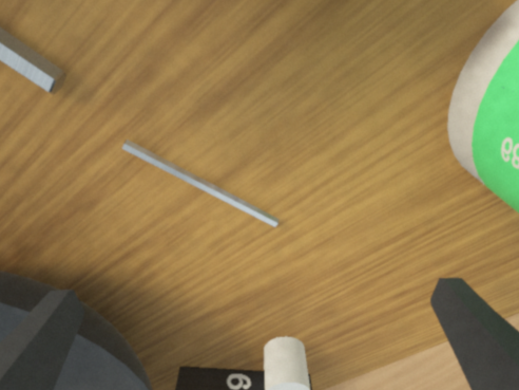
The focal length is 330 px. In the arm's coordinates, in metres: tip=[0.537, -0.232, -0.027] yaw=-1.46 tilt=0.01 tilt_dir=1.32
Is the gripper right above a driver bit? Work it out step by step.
Driver bit: pixel (198, 182)
Spot straight below the gripper: (257, 219)
Gap right in the image ≈ -0.020 m
Gap up in the image ≈ 0.018 m
Image right, in the arm's axes = (cos(yaw), sin(yaw)) = (cos(-1.46), sin(-1.46)) = (0.111, -0.994)
Image up, in the arm's axes = (-sin(yaw), cos(yaw)) = (0.994, 0.111)
Move = gap right × image right + gap up × image up = -0.020 × (0.111, -0.994) + 0.018 × (0.994, 0.111) = (0.016, 0.022) m
New position = tip + move = (0.537, -0.232) + (0.016, 0.022) = (0.553, -0.210) m
Length of the move = √(0.016² + 0.022²) = 0.027 m
Lined up (within 0.02 m)? 0.027 ≥ 0.02, so no
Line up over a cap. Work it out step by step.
Cap: pixel (286, 372)
Spot straight below the gripper: (257, 219)
Gap right in the image ≈ 0.012 m
Gap up in the image ≈ -0.074 m
Image right, in the arm's axes = (cos(yaw), sin(yaw)) = (cos(-1.46), sin(-1.46)) = (0.111, -0.994)
Image up, in the arm's axes = (-sin(yaw), cos(yaw)) = (0.994, 0.111)
Move = gap right × image right + gap up × image up = 0.012 × (0.111, -0.994) + (-0.074) × (0.994, 0.111) = (-0.072, -0.020) m
New position = tip + move = (0.537, -0.232) + (-0.072, -0.020) = (0.465, -0.252) m
Length of the move = √((-0.072)² + (-0.020)²) = 0.075 m
Already lined up (within 0.02 m)? 0.075 ≥ 0.02, so no
